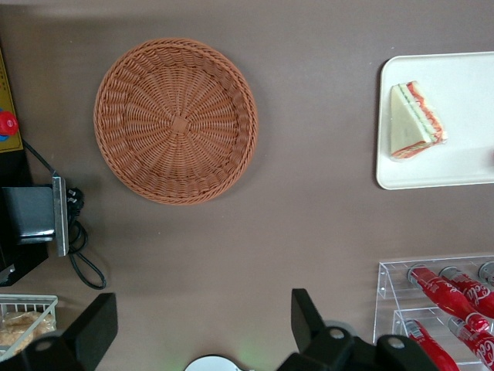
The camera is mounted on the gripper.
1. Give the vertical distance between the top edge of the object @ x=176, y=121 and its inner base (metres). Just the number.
0.05
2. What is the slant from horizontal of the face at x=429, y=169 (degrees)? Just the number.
0
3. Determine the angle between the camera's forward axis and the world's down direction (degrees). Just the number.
13
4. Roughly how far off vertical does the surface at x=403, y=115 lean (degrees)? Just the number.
3
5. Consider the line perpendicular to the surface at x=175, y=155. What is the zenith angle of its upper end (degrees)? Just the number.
2
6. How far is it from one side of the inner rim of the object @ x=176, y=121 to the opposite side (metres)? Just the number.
0.27
